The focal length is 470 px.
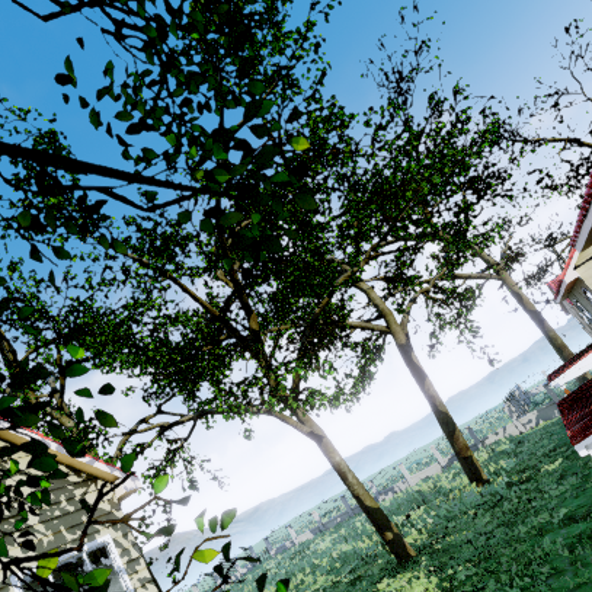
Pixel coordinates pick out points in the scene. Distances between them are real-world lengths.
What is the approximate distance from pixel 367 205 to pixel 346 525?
1020 inches

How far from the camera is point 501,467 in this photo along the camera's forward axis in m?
26.5

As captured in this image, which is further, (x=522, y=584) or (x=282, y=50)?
(x=282, y=50)

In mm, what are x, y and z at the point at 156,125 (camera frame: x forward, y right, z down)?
(3534, -1056, -1220)

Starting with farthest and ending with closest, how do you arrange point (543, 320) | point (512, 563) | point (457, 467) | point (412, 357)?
1. point (543, 320)
2. point (457, 467)
3. point (412, 357)
4. point (512, 563)

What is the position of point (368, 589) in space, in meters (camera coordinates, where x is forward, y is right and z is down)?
(16.65, 2.70, 11.18)

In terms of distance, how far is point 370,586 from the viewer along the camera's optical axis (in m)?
16.8

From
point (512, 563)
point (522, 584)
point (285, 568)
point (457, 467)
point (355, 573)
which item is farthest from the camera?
point (457, 467)

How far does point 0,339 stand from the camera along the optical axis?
28.2 metres

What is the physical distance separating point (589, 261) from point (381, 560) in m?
15.1

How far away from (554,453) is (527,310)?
23944 mm

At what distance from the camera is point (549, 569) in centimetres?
1111

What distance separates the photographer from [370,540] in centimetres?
2552

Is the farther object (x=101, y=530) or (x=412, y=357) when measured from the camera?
(x=412, y=357)

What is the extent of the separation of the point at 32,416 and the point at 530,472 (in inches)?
963

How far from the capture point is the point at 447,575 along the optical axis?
1408 centimetres

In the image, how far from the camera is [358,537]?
27.9 m

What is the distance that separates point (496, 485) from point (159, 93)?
25.0 m

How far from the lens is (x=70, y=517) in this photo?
7.61 meters

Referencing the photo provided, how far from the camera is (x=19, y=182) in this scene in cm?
1497

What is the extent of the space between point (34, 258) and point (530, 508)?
62.0 ft

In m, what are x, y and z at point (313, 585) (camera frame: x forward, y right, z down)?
(22.89, 0.87, 15.33)

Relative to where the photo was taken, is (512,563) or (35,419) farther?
(512,563)
